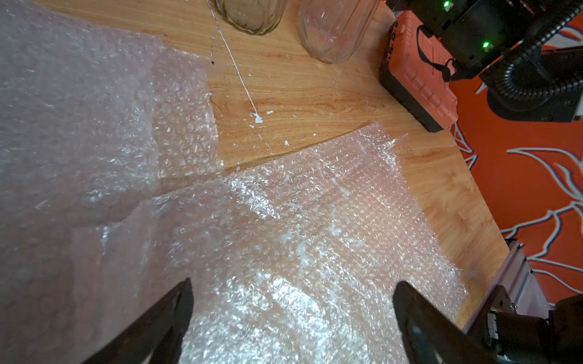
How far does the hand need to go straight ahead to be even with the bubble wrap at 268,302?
0.05m.

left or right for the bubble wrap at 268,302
Left.

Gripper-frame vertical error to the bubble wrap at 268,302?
Down by 0.09m.

